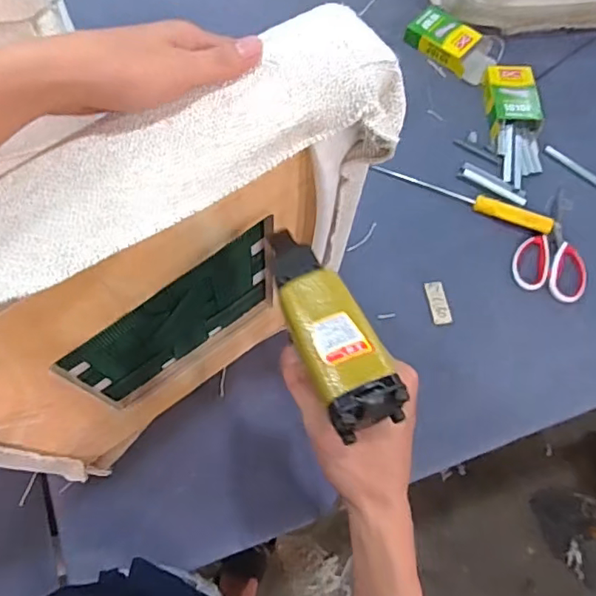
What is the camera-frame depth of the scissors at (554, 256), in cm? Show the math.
Opposite edges: (560, 192), (561, 304)
Real span parallel to the image plane ≈ 16.6 cm
Span in pixels = sqrt((561 - 560)^2 + (304 - 192)^2) = 112 px
Focal length ≈ 540 px
Distance = focal length * real span / span in pixels = 540 * 16.6 / 112 = 80.0 cm
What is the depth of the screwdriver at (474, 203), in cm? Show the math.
Opposite edges: (375, 169), (555, 230)
Real span parallel to the image plane ≈ 28.9 cm
Span in pixels = sqrt((555 - 375)^2 + (230 - 169)^2) = 190 px
Distance = focal length * real span / span in pixels = 540 * 28.9 / 190 = 82.1 cm
